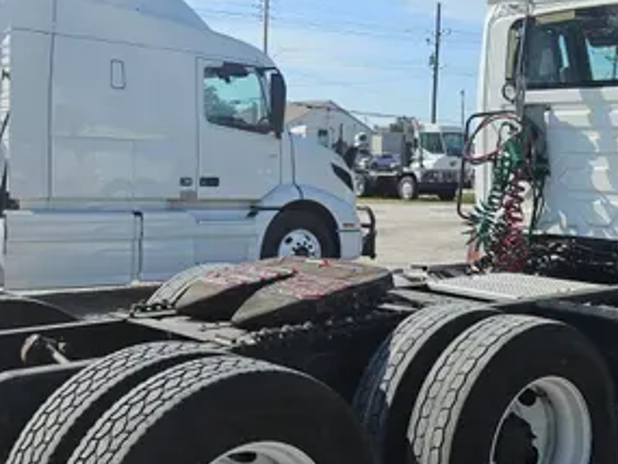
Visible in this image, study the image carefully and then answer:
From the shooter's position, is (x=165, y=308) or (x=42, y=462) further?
(x=165, y=308)

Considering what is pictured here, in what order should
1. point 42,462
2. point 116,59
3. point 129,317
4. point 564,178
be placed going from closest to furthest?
point 42,462
point 129,317
point 564,178
point 116,59

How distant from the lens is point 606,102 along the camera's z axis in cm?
604

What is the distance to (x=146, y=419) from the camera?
2869 mm

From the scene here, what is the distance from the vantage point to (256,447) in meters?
3.08

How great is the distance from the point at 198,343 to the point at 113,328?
648mm

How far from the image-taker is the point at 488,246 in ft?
21.1

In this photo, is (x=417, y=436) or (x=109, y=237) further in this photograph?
(x=109, y=237)

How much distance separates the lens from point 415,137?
39785 mm

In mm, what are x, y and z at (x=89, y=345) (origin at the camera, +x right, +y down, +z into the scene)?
(-897, 473, 4399)

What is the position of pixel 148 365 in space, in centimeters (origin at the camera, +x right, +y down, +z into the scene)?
(-48, 40, 317)

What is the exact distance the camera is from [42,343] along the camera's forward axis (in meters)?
4.16

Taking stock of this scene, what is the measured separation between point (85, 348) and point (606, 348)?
2325 mm

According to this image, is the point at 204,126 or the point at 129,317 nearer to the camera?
the point at 129,317

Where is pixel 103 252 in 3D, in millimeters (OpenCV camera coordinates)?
(-2012, 206, 10497)

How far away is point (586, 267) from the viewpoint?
6.42 metres

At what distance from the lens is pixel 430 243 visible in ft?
63.2

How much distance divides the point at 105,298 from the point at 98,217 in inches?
48.1

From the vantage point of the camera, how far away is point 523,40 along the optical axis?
648 cm

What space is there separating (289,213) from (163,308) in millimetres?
7321

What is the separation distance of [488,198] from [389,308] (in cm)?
233

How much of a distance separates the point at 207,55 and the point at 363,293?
24.1 feet

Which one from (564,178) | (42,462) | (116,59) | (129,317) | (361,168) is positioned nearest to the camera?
(42,462)
